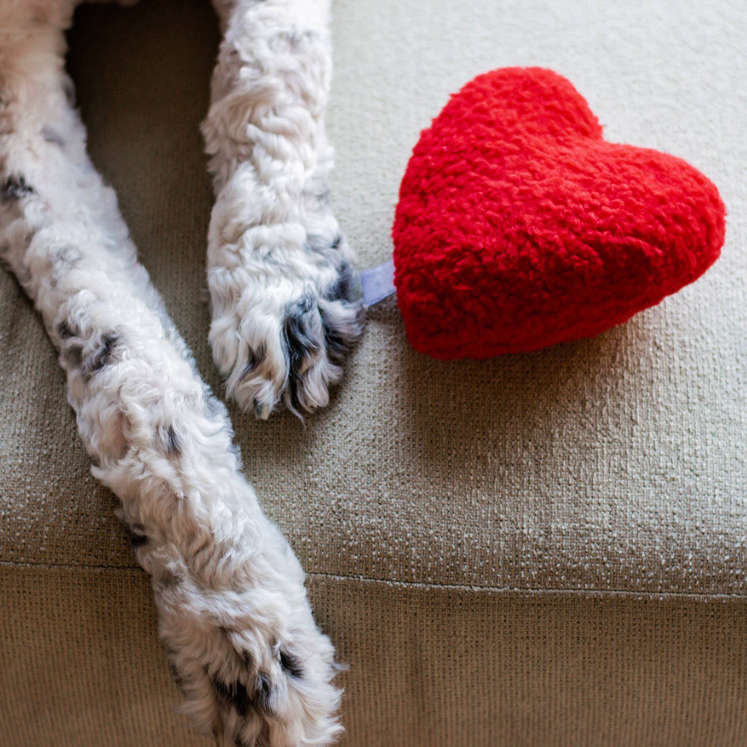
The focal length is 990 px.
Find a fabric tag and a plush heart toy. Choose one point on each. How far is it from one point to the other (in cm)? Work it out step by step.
Fabric tag: pixel (378, 282), depth: about 42.0 cm
Plush heart toy: pixel (538, 222), depth: about 37.7 cm
Difference across the image: about 6.4 cm
Depth difference = 42.0 - 37.7 = 4.3 cm
Distance = sqrt(difference across the image^2 + depth difference^2) = sqrt(6.4^2 + 4.3^2) = 7.7 cm
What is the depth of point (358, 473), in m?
0.396
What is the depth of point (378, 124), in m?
0.457
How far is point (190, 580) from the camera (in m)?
0.367
